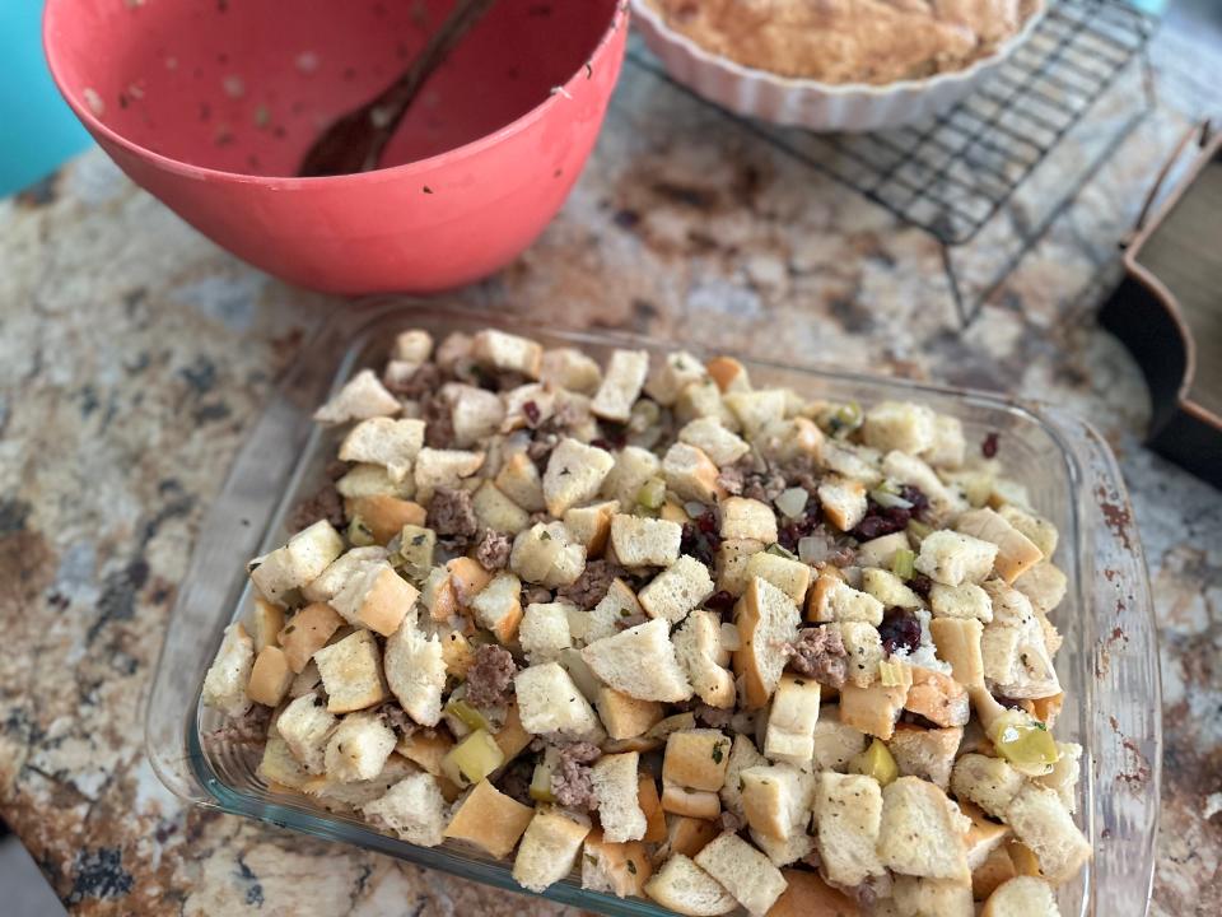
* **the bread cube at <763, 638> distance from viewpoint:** 46 cm
